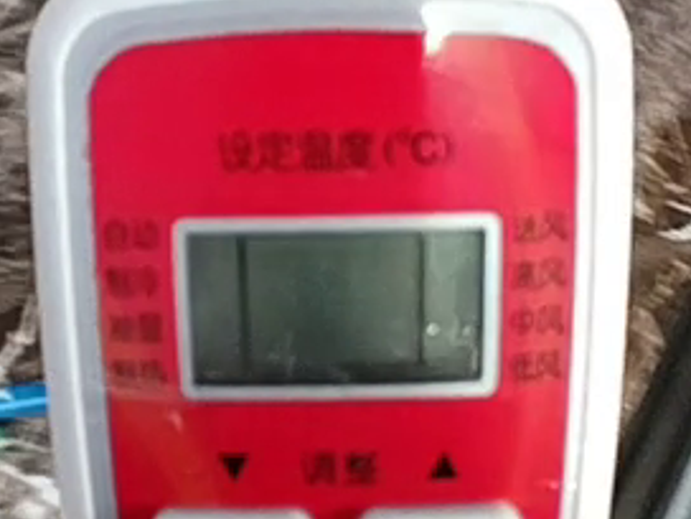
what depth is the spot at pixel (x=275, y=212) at 7.1 centimeters.
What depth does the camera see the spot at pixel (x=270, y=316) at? 7.3 centimeters.
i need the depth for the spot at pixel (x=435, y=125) 7.0 centimeters.
